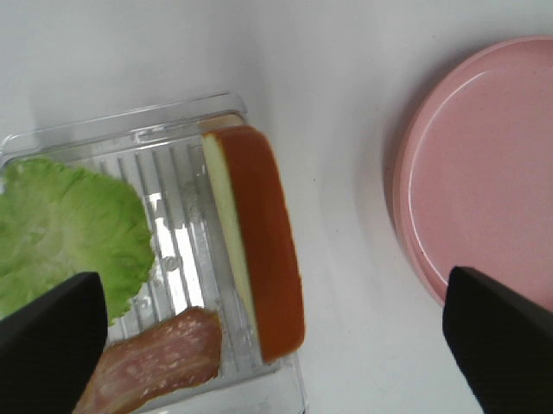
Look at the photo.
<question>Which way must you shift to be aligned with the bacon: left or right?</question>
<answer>Left</answer>
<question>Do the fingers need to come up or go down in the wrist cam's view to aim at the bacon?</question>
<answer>Down</answer>
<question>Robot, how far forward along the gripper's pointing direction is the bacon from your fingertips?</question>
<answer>Approx. 125 mm</answer>
